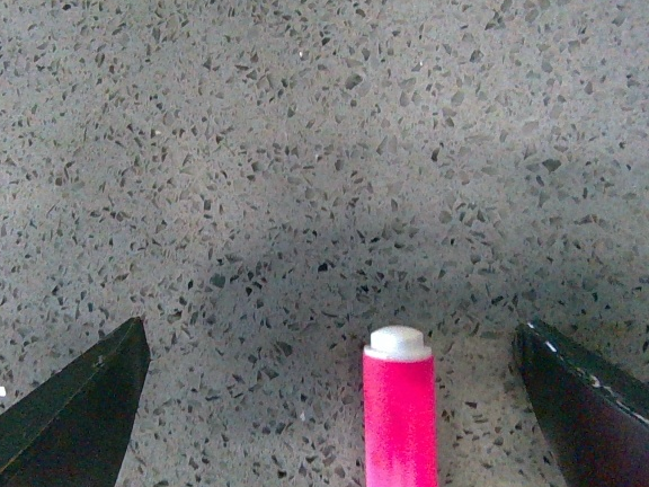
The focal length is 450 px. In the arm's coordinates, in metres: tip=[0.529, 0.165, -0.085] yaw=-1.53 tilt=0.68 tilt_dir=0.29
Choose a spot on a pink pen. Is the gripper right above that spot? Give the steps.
Pink pen: pixel (400, 421)
Going straight down, the gripper lands at: (325, 334)
Offset right in the image ≈ 0.016 m
Offset up in the image ≈ -0.016 m
Image right, in the arm's axes = (cos(yaw), sin(yaw)) = (cos(-1.53), sin(-1.53)) = (0.041, -0.999)
Image up, in the arm's axes = (-sin(yaw), cos(yaw)) = (0.999, 0.041)
Move = offset right × image right + offset up × image up = 0.016 × (0.041, -0.999) + (-0.016) × (0.999, 0.041) = (-0.015, -0.017) m
Target = tip + move = (0.529, 0.165) + (-0.015, -0.017) = (0.514, 0.148) m
Distance to move = √((-0.015)² + (-0.017)²) = 0.023 m
Lined up (within 0.02 m)? 0.023 ≥ 0.02, so no
